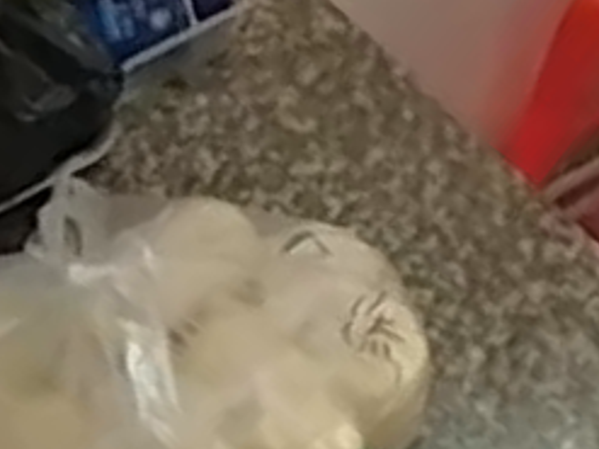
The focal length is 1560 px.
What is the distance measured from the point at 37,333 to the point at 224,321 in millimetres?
112

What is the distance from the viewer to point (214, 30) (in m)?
1.07

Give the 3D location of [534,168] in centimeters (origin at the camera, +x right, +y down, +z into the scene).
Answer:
(24.7, -5.9, 167.3)

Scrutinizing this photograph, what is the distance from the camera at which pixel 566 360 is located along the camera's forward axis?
0.94 m

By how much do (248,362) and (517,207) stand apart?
10.36 inches

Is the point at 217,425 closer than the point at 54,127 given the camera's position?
Yes

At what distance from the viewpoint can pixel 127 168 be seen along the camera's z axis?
103.4cm

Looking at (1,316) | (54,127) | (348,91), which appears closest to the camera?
(1,316)

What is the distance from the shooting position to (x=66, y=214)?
810 millimetres

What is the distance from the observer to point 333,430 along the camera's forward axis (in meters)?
0.81

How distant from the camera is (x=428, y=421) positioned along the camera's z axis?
3.005 feet

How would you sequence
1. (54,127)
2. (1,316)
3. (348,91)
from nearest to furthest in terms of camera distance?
(1,316), (54,127), (348,91)

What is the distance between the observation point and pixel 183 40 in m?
1.06

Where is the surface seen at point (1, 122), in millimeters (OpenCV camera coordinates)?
(-179, -61, 925)

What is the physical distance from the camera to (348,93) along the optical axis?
1.07 meters

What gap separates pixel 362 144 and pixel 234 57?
11.7 centimetres

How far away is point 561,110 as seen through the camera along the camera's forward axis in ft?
5.29

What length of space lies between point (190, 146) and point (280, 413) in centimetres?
26.8

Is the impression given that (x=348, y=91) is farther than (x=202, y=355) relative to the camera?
Yes

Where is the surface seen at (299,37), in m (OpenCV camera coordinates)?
(0.000, -0.132, 1.109)

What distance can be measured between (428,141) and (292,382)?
0.27 m

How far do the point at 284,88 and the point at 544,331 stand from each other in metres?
0.25
